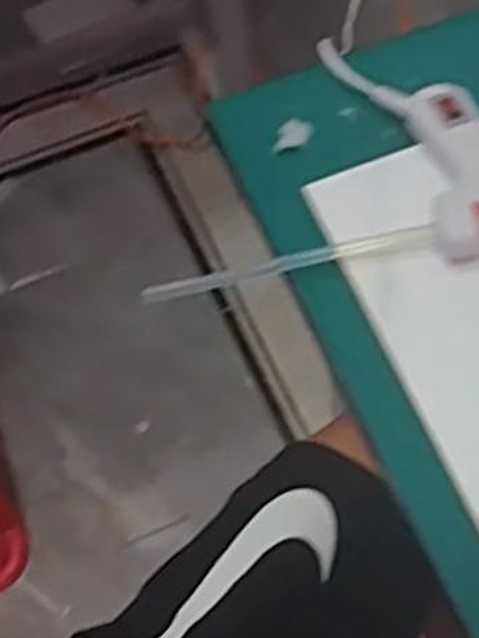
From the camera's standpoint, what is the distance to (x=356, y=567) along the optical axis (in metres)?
0.59

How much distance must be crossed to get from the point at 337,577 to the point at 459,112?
306 millimetres

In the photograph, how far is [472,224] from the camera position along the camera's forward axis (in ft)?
1.56

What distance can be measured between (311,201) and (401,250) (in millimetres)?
64

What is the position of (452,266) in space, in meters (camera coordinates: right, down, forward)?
(0.115, -0.028, 0.486)

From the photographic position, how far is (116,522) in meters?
1.27

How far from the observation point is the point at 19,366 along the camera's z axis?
1.38 m

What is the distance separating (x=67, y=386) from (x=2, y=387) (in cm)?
9.4

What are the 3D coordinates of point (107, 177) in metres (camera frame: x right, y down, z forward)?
(-0.209, -0.223, 1.550)

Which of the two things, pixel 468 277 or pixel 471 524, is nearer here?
pixel 471 524

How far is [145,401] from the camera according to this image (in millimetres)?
1334

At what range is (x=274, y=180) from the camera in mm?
538

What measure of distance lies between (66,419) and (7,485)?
13.5 cm

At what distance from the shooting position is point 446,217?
0.48m

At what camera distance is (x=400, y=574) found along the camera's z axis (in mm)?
597

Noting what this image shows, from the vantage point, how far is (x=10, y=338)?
1.40 metres

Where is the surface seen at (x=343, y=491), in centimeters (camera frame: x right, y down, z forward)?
(6.9, 11.5, 59.1)

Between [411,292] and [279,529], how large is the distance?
18.5cm

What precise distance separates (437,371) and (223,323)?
900mm
